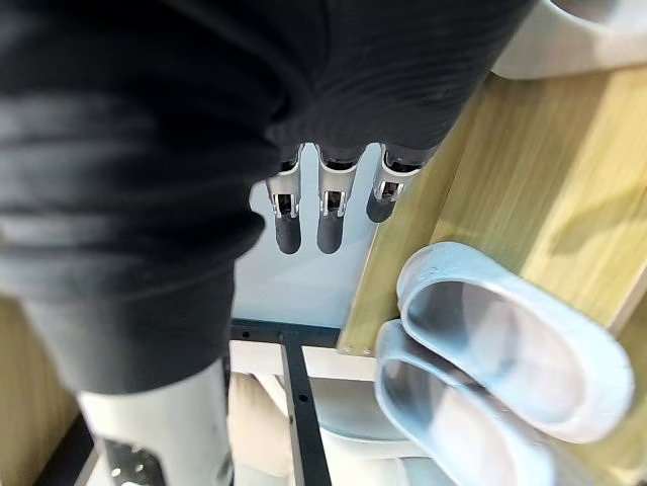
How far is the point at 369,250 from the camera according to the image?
1.253 feet

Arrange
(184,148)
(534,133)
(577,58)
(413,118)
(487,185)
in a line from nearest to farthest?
(184,148) → (413,118) → (577,58) → (534,133) → (487,185)

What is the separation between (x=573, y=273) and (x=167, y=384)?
0.24m

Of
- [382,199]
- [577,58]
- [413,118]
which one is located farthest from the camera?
[577,58]

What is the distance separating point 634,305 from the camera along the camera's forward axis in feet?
0.58

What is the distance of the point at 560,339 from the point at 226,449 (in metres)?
0.22

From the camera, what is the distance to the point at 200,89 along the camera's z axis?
0.04 m

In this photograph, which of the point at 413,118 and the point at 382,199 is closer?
the point at 413,118

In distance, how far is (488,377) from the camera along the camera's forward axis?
0.24 m

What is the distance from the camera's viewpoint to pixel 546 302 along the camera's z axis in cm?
21.0

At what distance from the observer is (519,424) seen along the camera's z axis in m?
0.22

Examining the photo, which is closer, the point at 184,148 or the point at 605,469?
the point at 184,148

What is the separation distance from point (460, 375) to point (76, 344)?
28.8cm

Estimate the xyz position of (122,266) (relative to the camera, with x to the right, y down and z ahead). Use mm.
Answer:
(-28, 2, 44)

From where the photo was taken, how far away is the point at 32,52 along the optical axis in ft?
0.10

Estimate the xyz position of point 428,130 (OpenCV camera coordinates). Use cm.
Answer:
(2.8, -3.1, 7.5)

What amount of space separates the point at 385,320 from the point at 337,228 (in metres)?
0.28

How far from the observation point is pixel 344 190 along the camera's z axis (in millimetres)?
139

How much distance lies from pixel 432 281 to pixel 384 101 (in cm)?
23.4

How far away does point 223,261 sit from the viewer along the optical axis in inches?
2.11

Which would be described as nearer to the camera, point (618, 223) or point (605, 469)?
point (618, 223)

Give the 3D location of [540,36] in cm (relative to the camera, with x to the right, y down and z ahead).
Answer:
(14.8, -14.3, 19.5)
